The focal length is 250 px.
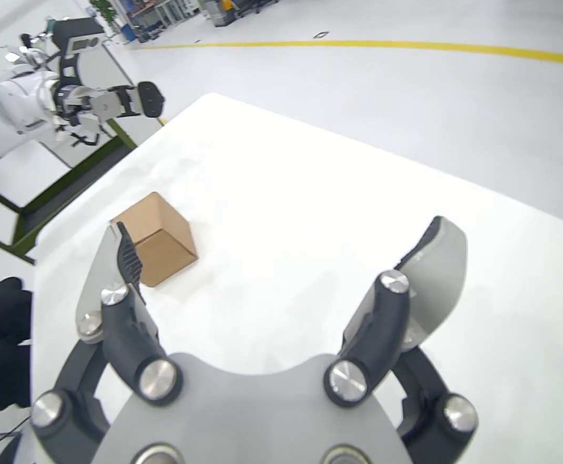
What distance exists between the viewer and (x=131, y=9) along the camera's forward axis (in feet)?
8.185

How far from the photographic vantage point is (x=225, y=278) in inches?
12.81

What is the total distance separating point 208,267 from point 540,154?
125.6 cm

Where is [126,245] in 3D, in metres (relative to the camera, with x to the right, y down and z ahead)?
(-0.062, 0.006, 0.098)

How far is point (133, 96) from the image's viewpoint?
0.365m

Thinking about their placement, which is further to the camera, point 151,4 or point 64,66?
point 151,4

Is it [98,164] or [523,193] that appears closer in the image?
[523,193]

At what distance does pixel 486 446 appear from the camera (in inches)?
6.84

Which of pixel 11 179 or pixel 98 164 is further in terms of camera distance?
pixel 11 179

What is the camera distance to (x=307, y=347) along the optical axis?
25.1 centimetres

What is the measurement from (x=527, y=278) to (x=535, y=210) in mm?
73

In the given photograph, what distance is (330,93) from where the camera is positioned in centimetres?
149.0

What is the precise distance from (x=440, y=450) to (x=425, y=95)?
1.580 metres

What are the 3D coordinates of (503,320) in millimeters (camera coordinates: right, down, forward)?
(181, 72, 206)

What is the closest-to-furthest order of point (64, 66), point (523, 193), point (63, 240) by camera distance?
point (64, 66)
point (63, 240)
point (523, 193)

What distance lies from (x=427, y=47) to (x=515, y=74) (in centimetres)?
57.0

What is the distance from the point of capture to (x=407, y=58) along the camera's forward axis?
4.755 ft

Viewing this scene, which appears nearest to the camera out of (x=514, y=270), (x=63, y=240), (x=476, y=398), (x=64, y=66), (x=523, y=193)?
(x=476, y=398)

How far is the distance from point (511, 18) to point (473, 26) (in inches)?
9.70

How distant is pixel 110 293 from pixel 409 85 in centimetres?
168.9

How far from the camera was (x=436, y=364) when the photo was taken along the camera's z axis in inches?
8.24

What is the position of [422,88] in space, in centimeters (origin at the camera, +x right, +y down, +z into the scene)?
(76.9, -77.5, 126.6)

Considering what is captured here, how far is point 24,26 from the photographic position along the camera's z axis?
9.168 ft
